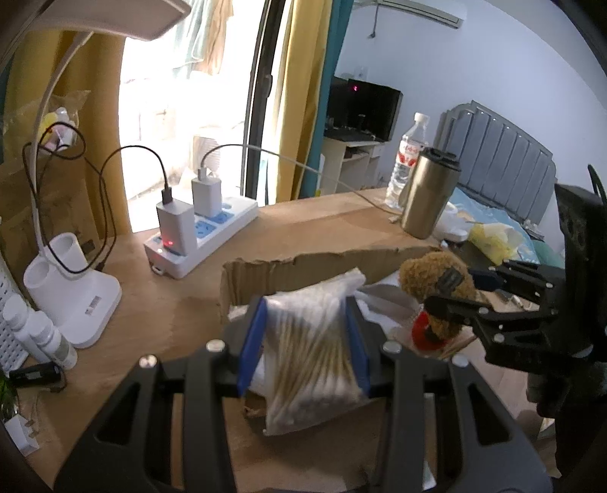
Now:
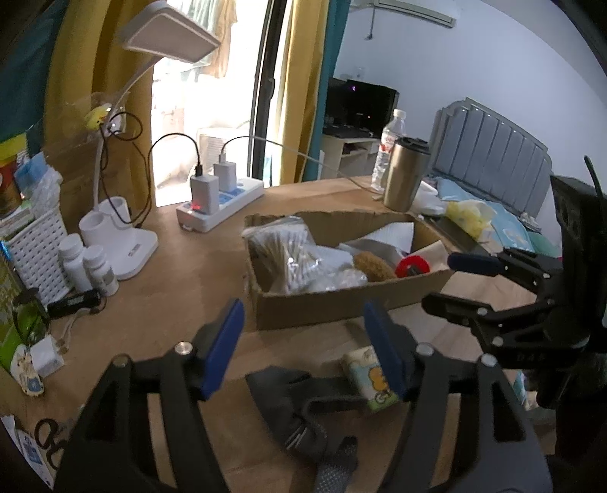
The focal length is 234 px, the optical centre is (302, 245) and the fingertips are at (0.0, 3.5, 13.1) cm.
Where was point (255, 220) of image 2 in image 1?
[238, 270]
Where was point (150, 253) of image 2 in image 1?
[112, 310]
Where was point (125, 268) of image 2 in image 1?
[83, 333]
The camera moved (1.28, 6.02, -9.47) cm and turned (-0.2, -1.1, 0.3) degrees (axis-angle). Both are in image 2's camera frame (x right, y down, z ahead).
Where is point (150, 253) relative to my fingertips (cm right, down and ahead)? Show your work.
Same point in image 1: (112, 310)
Lens distortion: too large to triangulate
Depth ≈ 28.0 cm
Right of the camera ≈ -21.5 cm
Down from the camera ≈ 1.1 cm
Offset = (right, down, depth) - fingertips = (-21.5, 1.1, 28.0) - (0.0, 3.5, 13.1) = (-21.5, -2.4, 14.9) cm
Would the fingertips close on that exact spot? no
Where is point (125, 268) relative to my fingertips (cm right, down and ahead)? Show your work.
Same point in image 1: (83, 333)
Lens distortion: too large to triangulate
Depth ≈ 24.0 cm
Right of the camera ≈ -23.1 cm
Down from the camera ≈ 3.0 cm
Offset = (right, down, depth) - fingertips = (-23.1, 3.0, 24.0) - (0.0, 3.5, 13.1) = (-23.1, -0.5, 10.9) cm
Would the fingertips close on that exact spot? no
